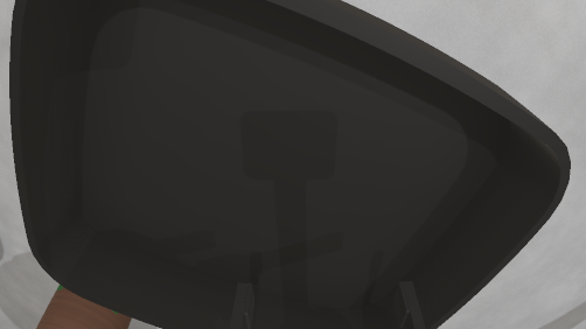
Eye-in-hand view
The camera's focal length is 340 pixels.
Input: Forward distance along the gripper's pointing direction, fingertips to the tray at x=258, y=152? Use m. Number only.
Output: 0.042
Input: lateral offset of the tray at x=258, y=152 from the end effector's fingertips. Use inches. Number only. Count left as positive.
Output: 1.2
